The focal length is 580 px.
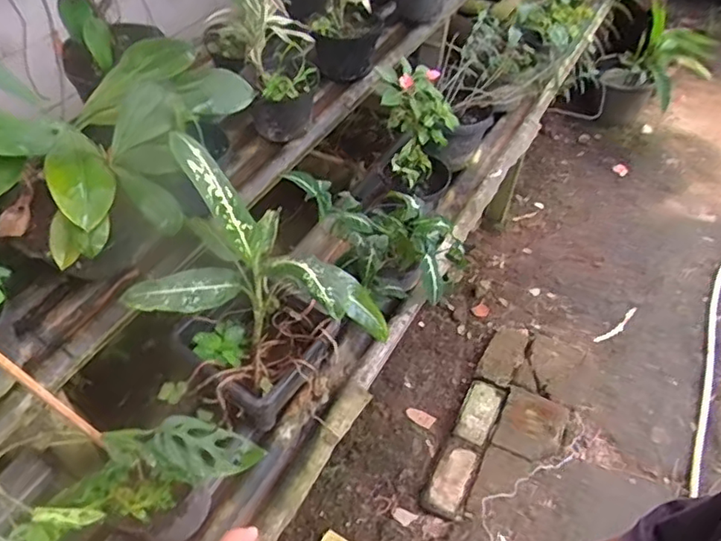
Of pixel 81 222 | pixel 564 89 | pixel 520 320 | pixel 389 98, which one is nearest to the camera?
pixel 81 222

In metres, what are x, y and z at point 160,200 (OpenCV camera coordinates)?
(-0.311, -0.108, 0.896)

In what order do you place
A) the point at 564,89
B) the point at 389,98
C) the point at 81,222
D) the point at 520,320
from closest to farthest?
the point at 81,222, the point at 389,98, the point at 564,89, the point at 520,320

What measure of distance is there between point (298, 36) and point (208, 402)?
2.448 ft

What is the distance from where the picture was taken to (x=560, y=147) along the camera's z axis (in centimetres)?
261.6

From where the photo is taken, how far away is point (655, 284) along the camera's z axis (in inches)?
81.82

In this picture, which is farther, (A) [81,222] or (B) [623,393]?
(B) [623,393]

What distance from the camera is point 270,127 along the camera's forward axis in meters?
1.26

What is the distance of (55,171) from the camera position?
2.770ft

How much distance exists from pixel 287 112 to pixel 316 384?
0.57m

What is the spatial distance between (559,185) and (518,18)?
82.0 cm

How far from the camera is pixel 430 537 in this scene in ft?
4.86

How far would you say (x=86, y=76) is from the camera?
1.17 meters

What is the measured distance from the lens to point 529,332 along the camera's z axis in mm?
1902

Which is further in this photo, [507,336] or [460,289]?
[460,289]

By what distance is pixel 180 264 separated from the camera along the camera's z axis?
1050 mm

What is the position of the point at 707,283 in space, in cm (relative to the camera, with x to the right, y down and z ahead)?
(121.9, 4.6, 208.6)

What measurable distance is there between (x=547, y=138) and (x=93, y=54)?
6.650ft

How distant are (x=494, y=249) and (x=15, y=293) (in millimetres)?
1617

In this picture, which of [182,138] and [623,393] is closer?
[182,138]

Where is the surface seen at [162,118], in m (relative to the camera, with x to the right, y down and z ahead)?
(-0.346, -0.266, 1.008)

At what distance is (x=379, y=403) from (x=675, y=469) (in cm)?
83.5

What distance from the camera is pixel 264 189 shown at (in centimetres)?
118.9
